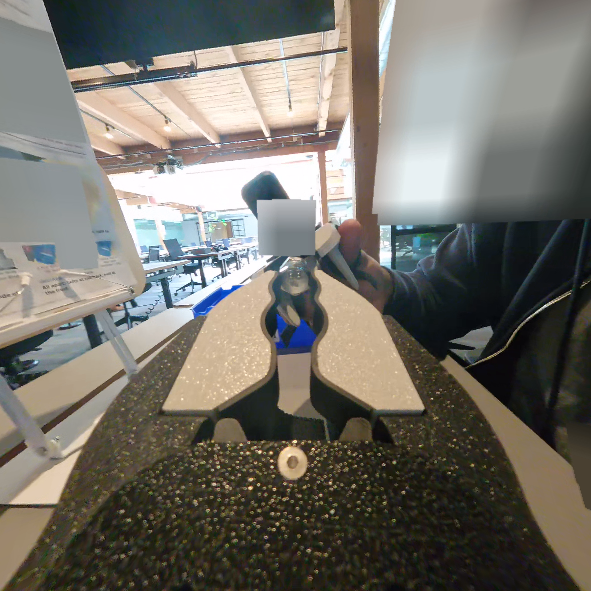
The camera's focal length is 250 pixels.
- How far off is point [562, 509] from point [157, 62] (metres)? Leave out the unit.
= 4.81
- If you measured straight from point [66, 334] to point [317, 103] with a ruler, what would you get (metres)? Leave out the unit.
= 5.65
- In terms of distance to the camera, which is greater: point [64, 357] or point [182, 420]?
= point [64, 357]
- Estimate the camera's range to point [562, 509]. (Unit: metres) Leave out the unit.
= 0.19
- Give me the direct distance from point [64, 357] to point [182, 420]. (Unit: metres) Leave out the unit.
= 3.25
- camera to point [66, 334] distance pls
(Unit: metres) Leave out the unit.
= 3.07
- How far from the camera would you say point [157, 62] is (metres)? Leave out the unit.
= 3.20
